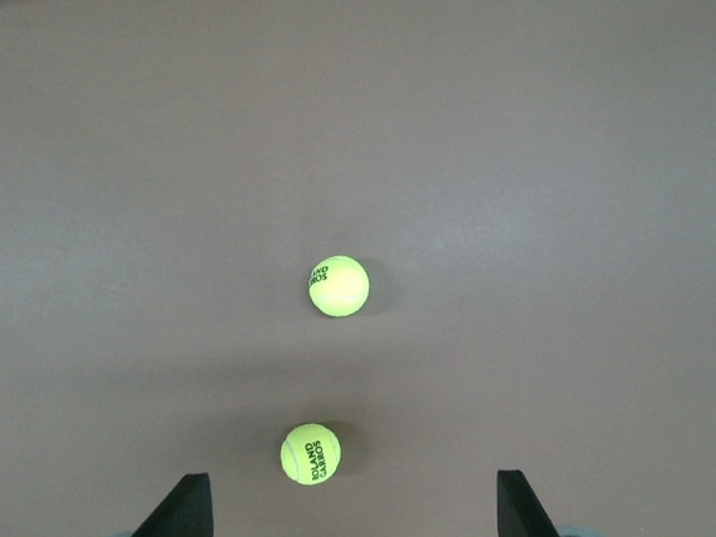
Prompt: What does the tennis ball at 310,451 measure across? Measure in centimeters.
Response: Roughly 6.5 cm

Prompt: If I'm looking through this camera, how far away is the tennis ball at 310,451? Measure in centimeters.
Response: Roughly 53.2 cm

